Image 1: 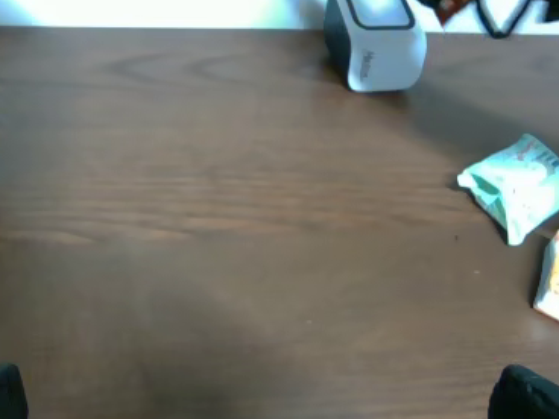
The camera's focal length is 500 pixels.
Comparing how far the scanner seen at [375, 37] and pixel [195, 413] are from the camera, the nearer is pixel [195, 413].
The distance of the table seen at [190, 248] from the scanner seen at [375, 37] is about 11.4 inches.
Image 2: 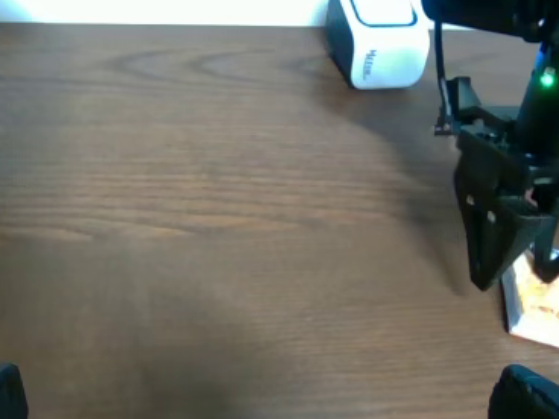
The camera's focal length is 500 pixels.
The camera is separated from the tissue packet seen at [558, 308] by 13.3 inches.
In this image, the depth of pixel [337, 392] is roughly 11.9 inches.
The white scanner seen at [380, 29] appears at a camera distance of 19.8 inches.
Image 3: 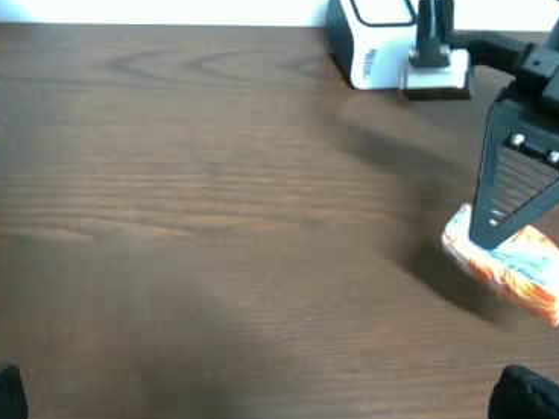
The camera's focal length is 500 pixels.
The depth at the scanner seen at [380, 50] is 20.1 inches.
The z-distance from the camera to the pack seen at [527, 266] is 11.3 inches.
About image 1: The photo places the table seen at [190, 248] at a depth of 14.3 inches.
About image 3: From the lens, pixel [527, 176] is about 10.8 inches away.
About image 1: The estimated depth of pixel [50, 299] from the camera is 12.5 inches.
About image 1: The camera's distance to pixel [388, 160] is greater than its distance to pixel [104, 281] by 5.2 inches.
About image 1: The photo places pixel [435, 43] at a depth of 25.1 inches.
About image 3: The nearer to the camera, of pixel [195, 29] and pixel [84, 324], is pixel [84, 324].
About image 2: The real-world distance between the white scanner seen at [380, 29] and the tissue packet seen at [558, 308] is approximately 12.2 inches.
